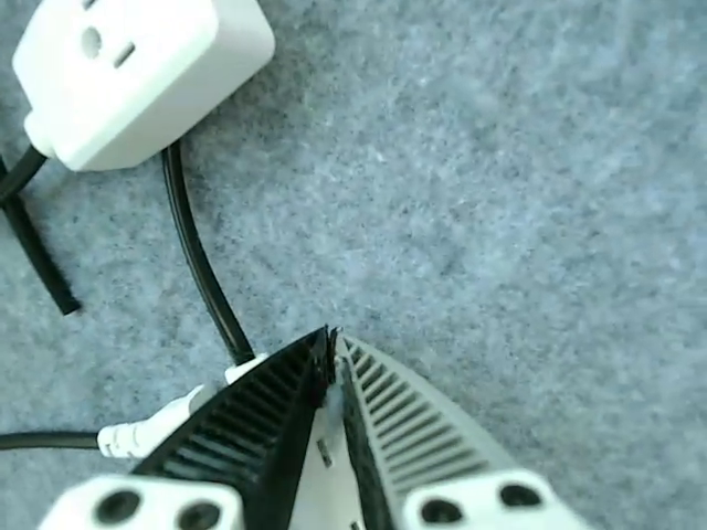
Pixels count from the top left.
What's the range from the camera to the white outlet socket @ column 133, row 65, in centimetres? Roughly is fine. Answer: About 9 cm from the camera.
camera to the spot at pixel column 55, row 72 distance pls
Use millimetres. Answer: Somewhere near 96 mm.
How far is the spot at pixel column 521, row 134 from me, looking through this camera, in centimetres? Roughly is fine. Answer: Roughly 10 cm from the viewpoint.
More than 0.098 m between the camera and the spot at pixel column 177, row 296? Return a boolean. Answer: True
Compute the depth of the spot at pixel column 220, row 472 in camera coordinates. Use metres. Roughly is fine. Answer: I'd estimate 0.08 m.
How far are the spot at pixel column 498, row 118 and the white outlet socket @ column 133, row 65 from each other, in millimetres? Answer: 70 mm or so.
